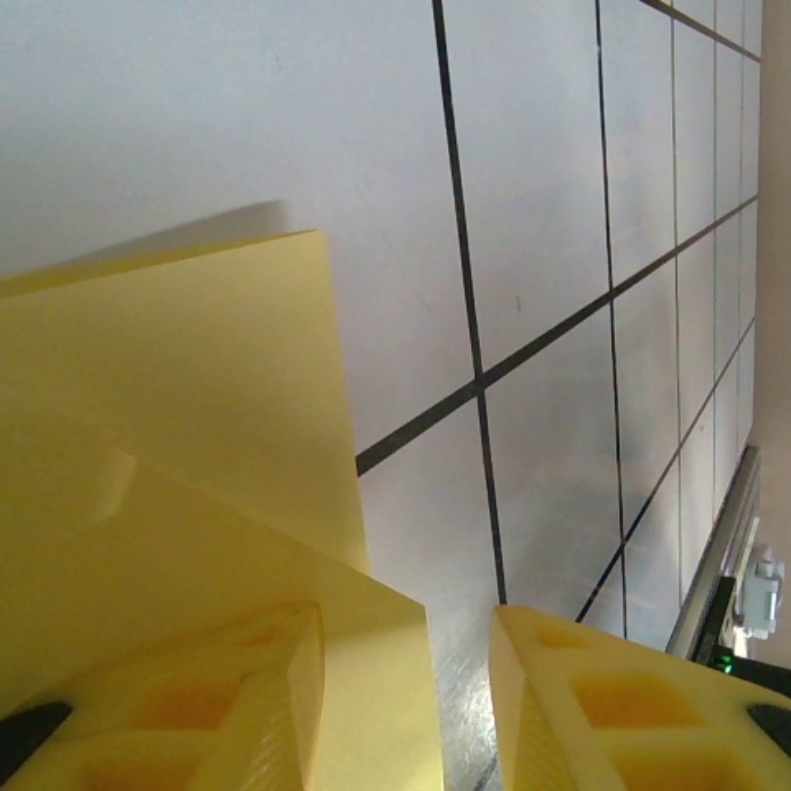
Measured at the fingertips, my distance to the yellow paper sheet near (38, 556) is 5.0 cm.
